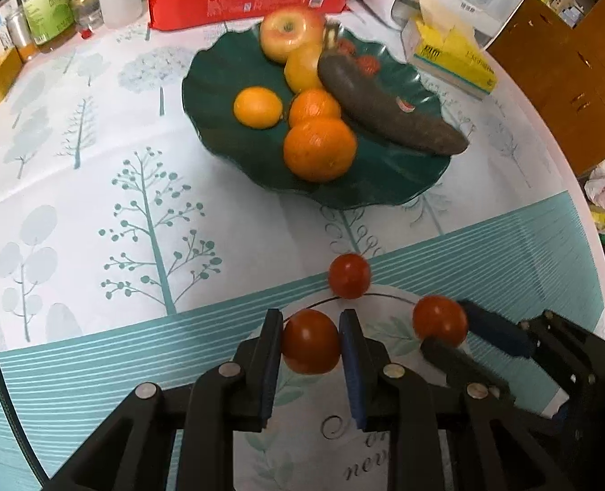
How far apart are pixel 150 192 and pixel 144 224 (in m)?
0.024

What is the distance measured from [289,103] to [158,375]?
0.744 ft

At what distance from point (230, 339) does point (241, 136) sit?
0.138 m

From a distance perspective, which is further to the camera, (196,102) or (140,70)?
(140,70)

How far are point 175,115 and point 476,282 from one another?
0.291 meters

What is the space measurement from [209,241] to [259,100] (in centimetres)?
10.5

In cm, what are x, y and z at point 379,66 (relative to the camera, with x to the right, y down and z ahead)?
(7.7, -18.1, 23.0)

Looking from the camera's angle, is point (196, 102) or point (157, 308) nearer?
point (157, 308)

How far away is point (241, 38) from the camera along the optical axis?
21.4cm

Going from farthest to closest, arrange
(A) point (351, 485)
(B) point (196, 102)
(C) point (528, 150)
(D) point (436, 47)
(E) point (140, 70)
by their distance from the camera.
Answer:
1. (C) point (528, 150)
2. (D) point (436, 47)
3. (E) point (140, 70)
4. (B) point (196, 102)
5. (A) point (351, 485)

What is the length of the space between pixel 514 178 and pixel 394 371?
331 mm

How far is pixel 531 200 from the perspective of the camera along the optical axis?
0.265 metres

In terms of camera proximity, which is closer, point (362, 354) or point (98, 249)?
point (362, 354)

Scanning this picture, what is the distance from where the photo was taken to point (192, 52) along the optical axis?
0.747ft

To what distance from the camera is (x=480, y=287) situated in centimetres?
20.2

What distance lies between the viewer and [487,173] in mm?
254

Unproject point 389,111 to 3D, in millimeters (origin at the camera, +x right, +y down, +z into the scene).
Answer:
(61, -95, 173)

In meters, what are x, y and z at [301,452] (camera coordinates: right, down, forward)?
(-0.001, 0.129, 0.138)

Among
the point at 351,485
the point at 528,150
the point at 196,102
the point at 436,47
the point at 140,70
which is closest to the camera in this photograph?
the point at 351,485

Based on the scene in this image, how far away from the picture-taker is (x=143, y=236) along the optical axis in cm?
16.2

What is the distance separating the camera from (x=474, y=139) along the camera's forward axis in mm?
270

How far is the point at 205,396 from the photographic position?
0.066 metres

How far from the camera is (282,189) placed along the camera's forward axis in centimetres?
16.3
